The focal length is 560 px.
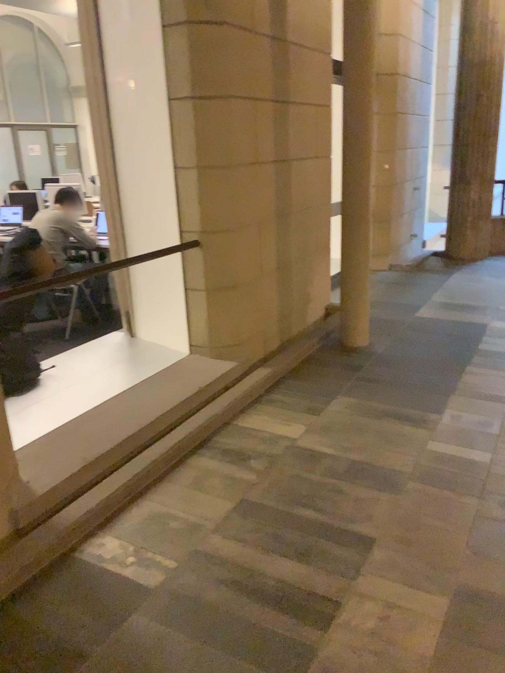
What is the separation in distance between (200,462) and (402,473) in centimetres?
96

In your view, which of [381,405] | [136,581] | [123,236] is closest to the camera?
[136,581]

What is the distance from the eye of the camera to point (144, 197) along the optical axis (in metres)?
3.87

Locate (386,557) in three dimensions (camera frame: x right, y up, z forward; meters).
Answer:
(0.50, -0.84, 2.05)

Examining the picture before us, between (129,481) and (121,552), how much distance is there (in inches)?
15.5

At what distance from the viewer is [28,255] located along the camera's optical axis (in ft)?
14.6

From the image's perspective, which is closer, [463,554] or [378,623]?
[378,623]

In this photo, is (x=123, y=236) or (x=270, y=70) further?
(x=123, y=236)

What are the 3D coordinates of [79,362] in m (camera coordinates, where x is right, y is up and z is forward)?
(-1.17, -0.23, 3.77)

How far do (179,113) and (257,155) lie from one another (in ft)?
2.03

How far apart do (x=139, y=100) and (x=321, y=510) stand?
2800 mm

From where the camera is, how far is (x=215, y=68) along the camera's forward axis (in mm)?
3285

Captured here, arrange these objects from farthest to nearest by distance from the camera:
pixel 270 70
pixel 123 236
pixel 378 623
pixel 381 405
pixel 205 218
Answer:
pixel 123 236 > pixel 270 70 > pixel 205 218 > pixel 381 405 > pixel 378 623

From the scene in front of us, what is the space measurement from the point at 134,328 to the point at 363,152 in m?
2.11

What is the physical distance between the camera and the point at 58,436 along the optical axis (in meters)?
2.79

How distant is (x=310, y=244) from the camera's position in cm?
450

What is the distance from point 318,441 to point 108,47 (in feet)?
9.41

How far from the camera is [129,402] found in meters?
3.16

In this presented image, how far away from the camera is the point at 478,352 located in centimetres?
398

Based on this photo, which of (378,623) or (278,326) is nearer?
(378,623)

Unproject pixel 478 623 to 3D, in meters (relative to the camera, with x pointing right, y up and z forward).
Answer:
(0.72, -0.93, 1.76)

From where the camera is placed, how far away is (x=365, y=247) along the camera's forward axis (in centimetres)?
414

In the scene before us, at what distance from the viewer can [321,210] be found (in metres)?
4.55
